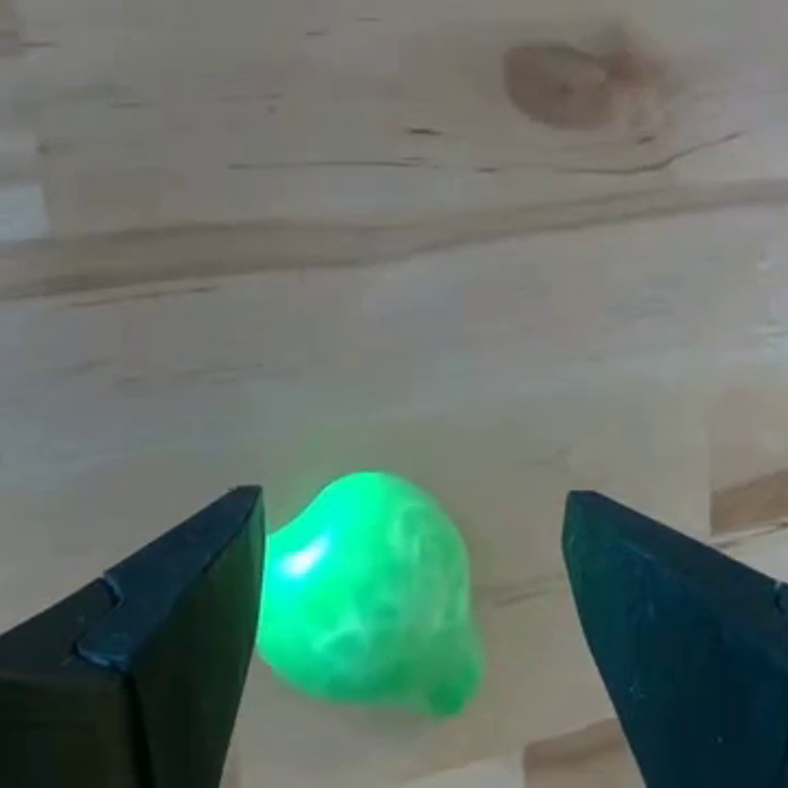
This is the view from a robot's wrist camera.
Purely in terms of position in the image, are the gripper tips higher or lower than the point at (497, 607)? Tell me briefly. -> The gripper tips are higher in the image.
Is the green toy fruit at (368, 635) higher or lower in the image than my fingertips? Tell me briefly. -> The green toy fruit at (368, 635) is lower in the image.
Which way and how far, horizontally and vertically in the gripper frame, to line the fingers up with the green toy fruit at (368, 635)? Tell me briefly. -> It's 0.6 cm to the left and 3.1 cm down.
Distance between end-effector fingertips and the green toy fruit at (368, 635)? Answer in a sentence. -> The green toy fruit at (368, 635) sits 3.5 cm from the gripper's fingertips.
